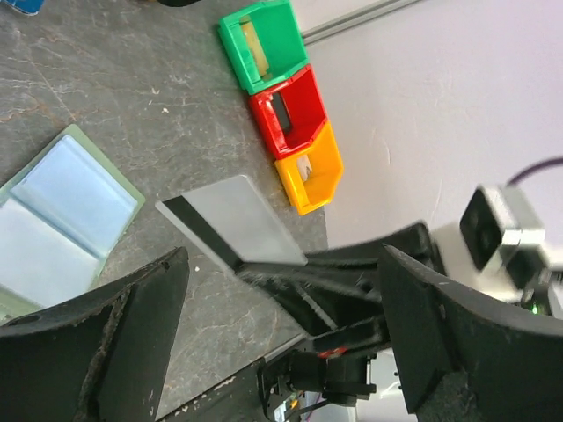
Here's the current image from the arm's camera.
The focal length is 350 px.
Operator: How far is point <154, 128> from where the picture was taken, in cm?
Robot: 40.7 cm
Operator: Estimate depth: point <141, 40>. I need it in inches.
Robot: 16.0 in
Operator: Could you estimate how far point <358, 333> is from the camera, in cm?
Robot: 22.7 cm
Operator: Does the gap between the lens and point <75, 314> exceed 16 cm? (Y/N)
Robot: N
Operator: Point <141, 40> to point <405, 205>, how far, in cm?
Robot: 63.6 cm
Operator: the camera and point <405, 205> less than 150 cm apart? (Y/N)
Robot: Y
